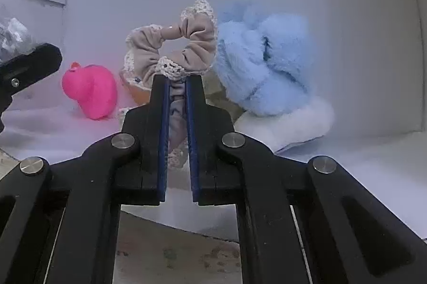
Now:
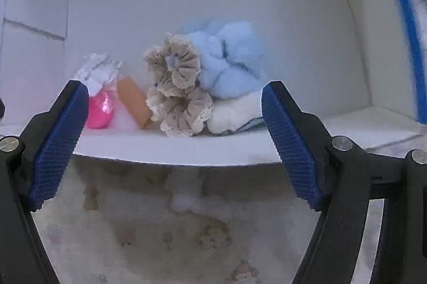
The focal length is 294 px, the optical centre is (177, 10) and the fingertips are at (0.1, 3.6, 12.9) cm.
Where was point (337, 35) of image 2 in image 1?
[399, 40]
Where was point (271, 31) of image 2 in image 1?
[318, 28]
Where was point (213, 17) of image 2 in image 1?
[247, 1]
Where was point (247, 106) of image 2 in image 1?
[287, 128]
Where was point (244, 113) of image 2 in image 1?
[282, 136]
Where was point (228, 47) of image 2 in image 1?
[271, 48]
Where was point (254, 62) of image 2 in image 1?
[302, 73]
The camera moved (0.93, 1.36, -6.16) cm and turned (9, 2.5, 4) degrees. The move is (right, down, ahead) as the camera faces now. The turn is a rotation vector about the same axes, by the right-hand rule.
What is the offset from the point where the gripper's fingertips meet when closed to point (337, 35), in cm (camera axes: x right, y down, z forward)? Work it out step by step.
In image 1: (399, 40)
Lens distortion: too large to triangulate
Depth by eye ≈ 21.7 cm
Right of the camera ≈ 13.3 cm
Down from the camera ≈ 2.0 cm
From the fingertips = (right, down, depth) - fingertips = (13.3, 2.0, 21.7) - (0.1, 3.6, 12.9) = (13.2, -1.6, 8.8) cm
If I closed now, would that point be between the fingertips? no
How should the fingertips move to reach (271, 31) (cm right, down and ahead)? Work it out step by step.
In image 1: (318, 28)
Lens distortion: too large to triangulate
Depth by eye ≈ 24.3 cm
Right of the camera ≈ 8.1 cm
Down from the camera ≈ 1.7 cm
From the fingertips = (right, down, depth) - fingertips = (8.1, 1.7, 24.3) - (0.1, 3.6, 12.9) = (8.0, -1.9, 11.4) cm
If I closed now, would that point be between the fingertips? no
